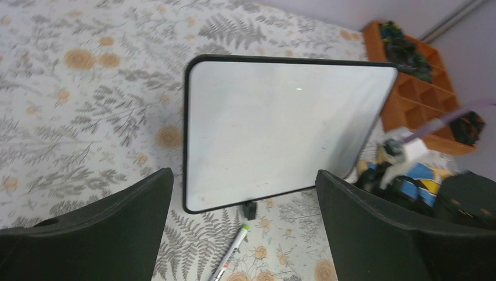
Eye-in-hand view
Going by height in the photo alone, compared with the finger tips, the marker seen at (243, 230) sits lower.
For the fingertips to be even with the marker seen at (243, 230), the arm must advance 5.6 cm.
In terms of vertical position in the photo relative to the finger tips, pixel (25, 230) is further down.
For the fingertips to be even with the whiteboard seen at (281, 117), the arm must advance 14.6 cm.
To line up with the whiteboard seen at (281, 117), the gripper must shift right.
